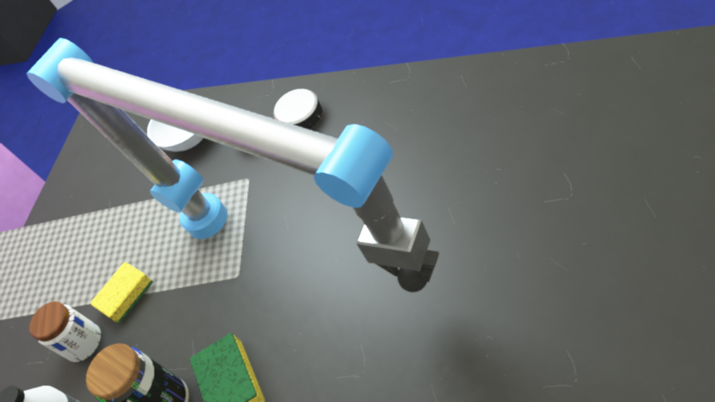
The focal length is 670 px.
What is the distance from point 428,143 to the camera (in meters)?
1.11

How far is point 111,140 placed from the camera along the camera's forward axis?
0.97m

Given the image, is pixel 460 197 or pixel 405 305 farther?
pixel 460 197

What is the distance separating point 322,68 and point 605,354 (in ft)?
5.87

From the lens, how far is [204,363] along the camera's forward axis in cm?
96.3

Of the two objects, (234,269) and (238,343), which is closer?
(238,343)

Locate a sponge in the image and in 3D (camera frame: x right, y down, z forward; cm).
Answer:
[121, 293], at (-38.2, 14.9, 109.2)

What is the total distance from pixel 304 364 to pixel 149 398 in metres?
0.21

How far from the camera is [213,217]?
3.667ft

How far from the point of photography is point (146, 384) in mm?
883

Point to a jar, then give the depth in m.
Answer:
(65, 331), 1.020 m

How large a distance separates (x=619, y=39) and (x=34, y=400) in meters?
1.02

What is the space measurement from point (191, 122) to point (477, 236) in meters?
0.44

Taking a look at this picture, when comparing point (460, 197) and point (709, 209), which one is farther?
point (460, 197)

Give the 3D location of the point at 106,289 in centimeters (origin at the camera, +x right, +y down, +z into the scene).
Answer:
(-41.2, 14.6, 110.6)

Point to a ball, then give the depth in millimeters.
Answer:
(410, 280), 853 millimeters

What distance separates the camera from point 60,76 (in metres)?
0.87

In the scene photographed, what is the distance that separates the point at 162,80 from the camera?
269.7 centimetres

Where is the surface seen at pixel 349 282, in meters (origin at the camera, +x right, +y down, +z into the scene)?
(-0.012, 0.122, 1.003)

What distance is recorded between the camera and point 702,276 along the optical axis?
844 mm
